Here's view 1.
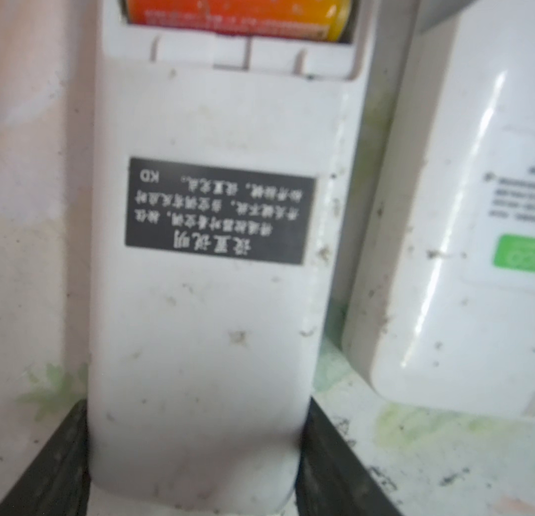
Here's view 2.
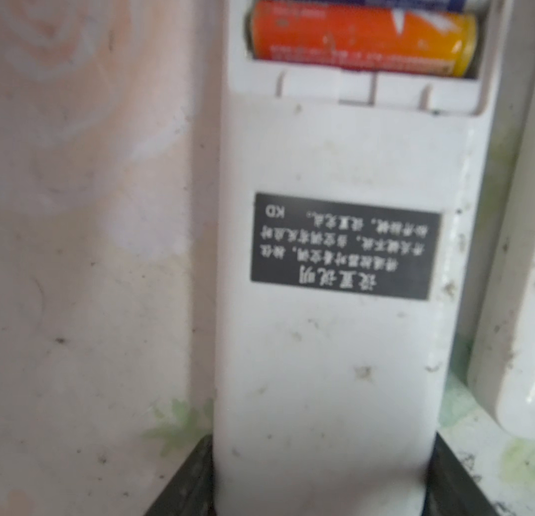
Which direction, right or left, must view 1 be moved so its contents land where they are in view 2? Right.
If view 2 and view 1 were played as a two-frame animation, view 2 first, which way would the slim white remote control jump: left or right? Left.
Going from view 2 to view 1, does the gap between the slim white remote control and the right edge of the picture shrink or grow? Grow.
